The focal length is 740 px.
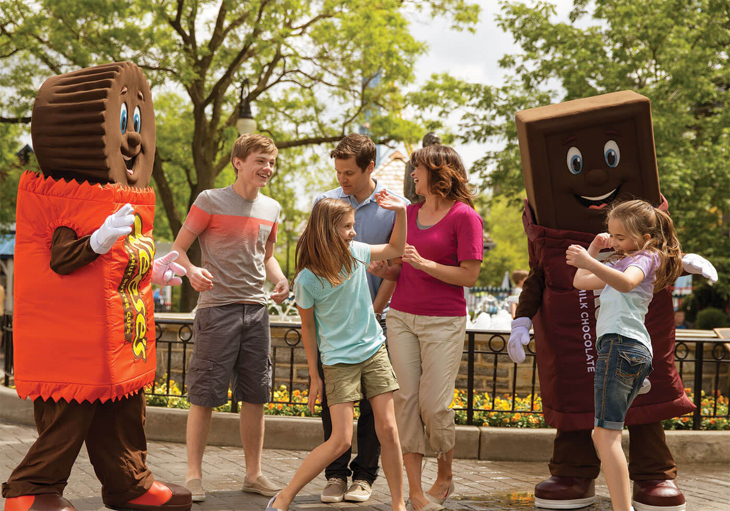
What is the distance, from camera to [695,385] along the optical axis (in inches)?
241

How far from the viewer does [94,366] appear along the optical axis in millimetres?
3596

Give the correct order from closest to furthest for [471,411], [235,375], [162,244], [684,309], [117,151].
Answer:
[117,151], [235,375], [471,411], [162,244], [684,309]

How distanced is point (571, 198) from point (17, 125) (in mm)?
15850

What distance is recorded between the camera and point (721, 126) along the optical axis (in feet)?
50.6

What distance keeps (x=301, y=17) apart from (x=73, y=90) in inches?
511

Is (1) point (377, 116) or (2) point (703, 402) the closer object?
(2) point (703, 402)

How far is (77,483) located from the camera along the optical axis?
4656 millimetres

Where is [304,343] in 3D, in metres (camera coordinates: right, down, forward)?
(-0.31, 0.46, 3.85)

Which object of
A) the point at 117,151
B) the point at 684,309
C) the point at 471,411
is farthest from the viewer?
the point at 684,309

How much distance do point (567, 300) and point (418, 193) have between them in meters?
1.07

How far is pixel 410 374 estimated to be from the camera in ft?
13.9

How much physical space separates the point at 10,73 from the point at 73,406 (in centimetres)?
1286

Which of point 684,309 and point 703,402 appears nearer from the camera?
point 703,402

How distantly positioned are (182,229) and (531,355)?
377 cm

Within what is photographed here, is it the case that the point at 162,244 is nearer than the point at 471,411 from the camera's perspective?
No

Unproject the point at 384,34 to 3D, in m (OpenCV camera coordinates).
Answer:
(0.41, -4.58, 15.41)

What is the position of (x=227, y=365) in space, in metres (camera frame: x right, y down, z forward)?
(-0.83, 0.66, 4.49)

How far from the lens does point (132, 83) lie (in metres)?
3.93

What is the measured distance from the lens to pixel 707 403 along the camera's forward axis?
688 cm

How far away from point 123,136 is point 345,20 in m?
12.3

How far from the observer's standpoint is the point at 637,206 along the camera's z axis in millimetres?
3824

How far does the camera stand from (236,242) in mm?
4512
